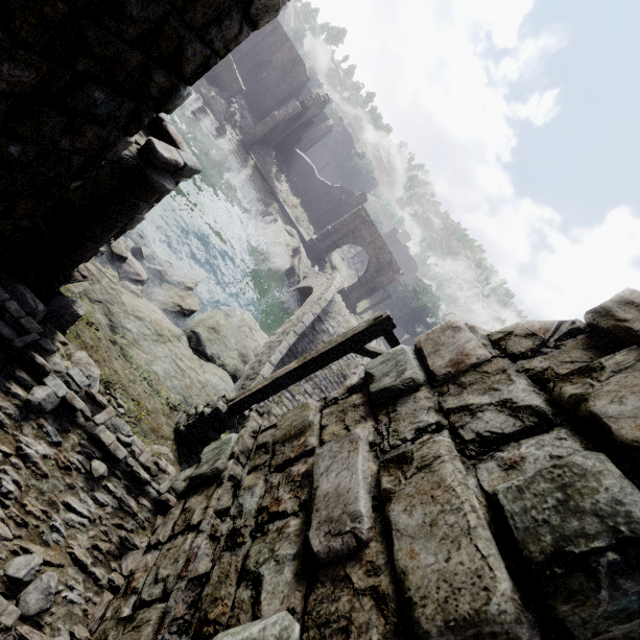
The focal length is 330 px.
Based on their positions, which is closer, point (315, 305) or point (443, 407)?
point (443, 407)

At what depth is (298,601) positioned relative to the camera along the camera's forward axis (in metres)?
2.03

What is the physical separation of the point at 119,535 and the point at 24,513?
0.90 meters

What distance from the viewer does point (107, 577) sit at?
124 inches

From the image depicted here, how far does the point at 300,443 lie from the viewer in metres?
3.47

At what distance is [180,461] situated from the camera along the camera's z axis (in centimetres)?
601

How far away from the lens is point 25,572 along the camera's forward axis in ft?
8.66

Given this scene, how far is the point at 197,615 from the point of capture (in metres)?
2.38

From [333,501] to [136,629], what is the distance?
181 centimetres

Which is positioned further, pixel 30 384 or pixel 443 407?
pixel 30 384

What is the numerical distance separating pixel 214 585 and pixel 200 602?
0.13 metres

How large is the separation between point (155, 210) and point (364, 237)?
20.3 m

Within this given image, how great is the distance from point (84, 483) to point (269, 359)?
339 inches

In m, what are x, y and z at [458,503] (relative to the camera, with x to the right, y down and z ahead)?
(0.79, 1.05, 1.90)

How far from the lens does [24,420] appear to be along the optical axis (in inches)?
126

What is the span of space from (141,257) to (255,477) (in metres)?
8.87

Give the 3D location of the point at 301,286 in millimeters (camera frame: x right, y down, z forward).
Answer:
(-1297, -2290, 22935)

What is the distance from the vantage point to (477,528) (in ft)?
5.70

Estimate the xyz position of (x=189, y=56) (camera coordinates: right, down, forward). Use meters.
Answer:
(-1.02, -2.06, 2.63)

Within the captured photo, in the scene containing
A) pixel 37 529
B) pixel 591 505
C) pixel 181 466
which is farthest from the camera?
pixel 181 466

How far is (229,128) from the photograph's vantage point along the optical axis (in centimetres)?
2807

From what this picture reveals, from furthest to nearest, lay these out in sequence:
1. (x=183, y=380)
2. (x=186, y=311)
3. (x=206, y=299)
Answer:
(x=206, y=299) → (x=186, y=311) → (x=183, y=380)

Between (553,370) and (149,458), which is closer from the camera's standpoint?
(553,370)
